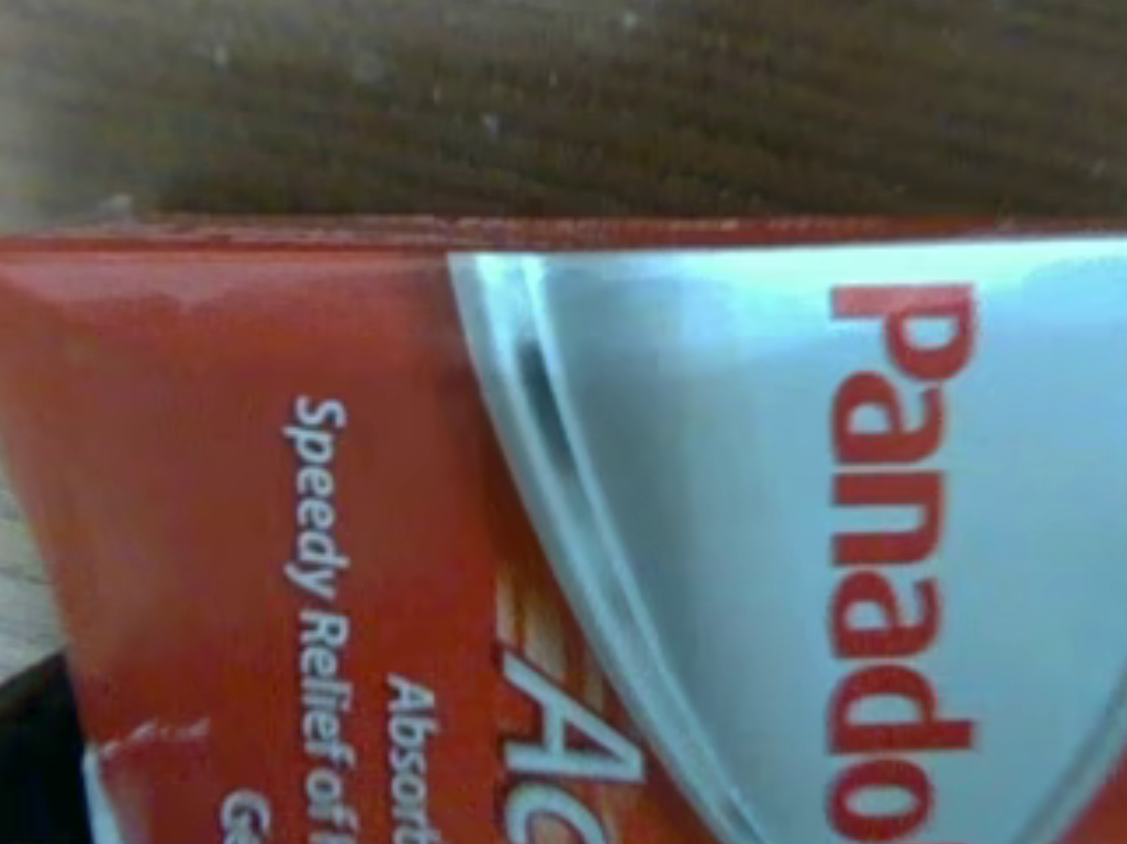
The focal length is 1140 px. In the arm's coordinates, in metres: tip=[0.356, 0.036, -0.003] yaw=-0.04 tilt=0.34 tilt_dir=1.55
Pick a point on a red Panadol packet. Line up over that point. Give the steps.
Red Panadol packet: pixel (663, 569)
Where the gripper would land: (656, 698)
Error right in the picture: about 0.001 m
Error up in the picture: about 0.022 m
Picture right, in the arm's axes = (cos(yaw), sin(yaw)) = (cos(-0.04), sin(-0.04)) = (0.999, -0.040)
Picture up, in the arm's axes = (-sin(yaw), cos(yaw)) = (0.040, 0.999)
Move = error right * picture right + error up * picture up = 0.001 * (0.999, -0.040) + 0.022 * (0.040, 0.999) = (0.002, 0.022) m
New position = tip + move = (0.356, 0.036) + (0.002, 0.022) = (0.358, 0.058) m
Distance to move = sqrt(0.002^2 + 0.022^2) = 0.022 m
Already lined up (within 0.02 m)? 0.022 >= 0.02, so no
